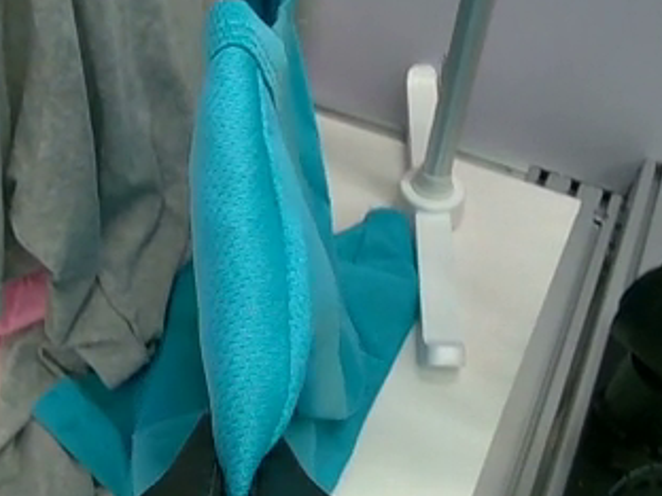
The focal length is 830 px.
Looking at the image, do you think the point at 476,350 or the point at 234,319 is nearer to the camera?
the point at 234,319

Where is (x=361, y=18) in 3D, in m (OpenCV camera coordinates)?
(0.028, -0.223, 0.837)

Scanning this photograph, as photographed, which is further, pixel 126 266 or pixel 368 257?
pixel 368 257

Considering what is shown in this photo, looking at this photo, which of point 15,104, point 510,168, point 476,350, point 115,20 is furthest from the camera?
point 510,168

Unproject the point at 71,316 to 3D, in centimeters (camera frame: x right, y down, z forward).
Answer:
(-16.9, 4.5, 52.2)

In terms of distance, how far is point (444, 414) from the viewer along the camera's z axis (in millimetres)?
582

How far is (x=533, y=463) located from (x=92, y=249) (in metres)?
0.326

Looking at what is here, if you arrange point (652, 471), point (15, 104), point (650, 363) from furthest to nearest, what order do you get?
point (652, 471) → point (650, 363) → point (15, 104)

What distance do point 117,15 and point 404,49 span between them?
41.9cm

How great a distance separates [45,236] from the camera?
0.469 m

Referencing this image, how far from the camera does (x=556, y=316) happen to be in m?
0.666

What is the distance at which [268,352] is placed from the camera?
0.396ft

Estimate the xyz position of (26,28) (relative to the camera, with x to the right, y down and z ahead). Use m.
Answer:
(-0.152, -0.109, 0.409)

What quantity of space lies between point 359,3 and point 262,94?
71.1 cm

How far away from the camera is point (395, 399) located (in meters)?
0.586

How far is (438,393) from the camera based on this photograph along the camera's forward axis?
59.4 cm

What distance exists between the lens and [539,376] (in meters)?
0.619

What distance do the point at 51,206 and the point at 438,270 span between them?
31.2 centimetres

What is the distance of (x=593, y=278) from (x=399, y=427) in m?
0.238

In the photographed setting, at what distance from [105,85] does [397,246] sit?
0.947ft

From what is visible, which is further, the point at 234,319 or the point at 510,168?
the point at 510,168

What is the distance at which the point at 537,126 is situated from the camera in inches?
32.90

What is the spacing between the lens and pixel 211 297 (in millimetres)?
126
